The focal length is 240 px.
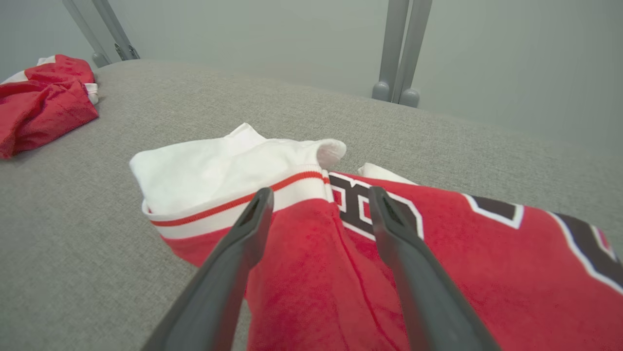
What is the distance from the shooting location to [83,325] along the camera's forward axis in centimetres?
13.5

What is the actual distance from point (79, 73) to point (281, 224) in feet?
1.456

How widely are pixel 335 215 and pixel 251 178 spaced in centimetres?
5.5

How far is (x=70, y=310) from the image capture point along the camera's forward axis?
14.1cm

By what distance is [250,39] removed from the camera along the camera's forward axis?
65.0cm

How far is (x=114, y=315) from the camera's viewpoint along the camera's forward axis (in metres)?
0.138

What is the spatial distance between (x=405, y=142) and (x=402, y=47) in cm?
36.6

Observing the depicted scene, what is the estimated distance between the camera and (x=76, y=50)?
80.0cm

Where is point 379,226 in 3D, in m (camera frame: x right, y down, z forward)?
(0.025, 0.019, 0.089)

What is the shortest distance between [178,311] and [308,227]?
60 mm

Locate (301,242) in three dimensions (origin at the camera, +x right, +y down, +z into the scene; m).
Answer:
(-0.004, 0.030, 0.107)

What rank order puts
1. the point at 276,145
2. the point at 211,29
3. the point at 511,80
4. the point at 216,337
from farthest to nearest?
the point at 211,29, the point at 511,80, the point at 276,145, the point at 216,337

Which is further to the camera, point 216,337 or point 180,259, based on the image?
point 180,259

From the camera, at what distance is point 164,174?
0.150 metres

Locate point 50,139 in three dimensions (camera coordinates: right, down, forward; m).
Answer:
(-0.300, -0.040, 0.263)

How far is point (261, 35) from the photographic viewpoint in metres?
0.627

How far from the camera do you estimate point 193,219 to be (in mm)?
132

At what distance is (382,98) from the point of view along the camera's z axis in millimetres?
578

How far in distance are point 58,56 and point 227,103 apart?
1.116 feet

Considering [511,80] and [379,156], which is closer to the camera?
[379,156]

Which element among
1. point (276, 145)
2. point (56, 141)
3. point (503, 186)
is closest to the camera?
point (276, 145)

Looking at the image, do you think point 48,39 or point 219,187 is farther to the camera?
point 48,39

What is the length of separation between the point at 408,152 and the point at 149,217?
0.201m
